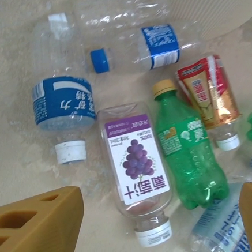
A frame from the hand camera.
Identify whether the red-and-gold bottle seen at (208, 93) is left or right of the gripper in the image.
Right
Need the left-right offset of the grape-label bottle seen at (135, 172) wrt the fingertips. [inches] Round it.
1 inch to the left
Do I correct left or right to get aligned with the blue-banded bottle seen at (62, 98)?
Left
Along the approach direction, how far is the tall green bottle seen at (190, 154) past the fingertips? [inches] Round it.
~5 inches
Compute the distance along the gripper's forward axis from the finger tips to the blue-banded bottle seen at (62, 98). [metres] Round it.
~0.14 metres
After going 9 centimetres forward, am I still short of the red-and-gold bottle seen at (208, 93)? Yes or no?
Yes
